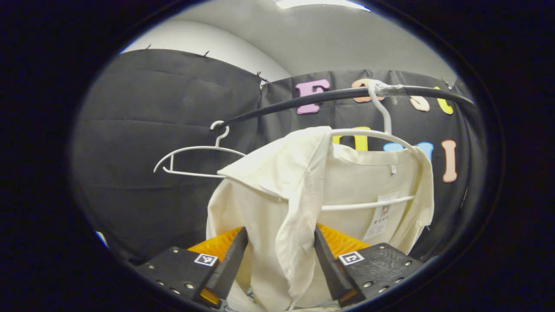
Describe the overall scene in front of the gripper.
A cream-coloured garment hangs from a white hanger on a dark rail, with another white hanger to its left. Behind them is a black cloth backdrop with colourful letters on it, and the gripper's two jaws reach in from the bottom of the view.

Please tell me the depth of the black rail near (329, 95) as seen from the camera. (Unit: inches) No need to be exact. Number only.
8

quick check: the shirt near (304, 195) or the spot at (365, 238) closer to cam?
shirt near (304, 195)

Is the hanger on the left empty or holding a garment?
Empty

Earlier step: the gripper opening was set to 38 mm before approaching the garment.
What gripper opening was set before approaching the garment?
38 mm

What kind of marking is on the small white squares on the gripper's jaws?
Black-and-white square marker patterns

Can you estimate how far the spot at (162, 114) is from the shirt near (304, 195), in inches? No need to be exact. Number only.
39

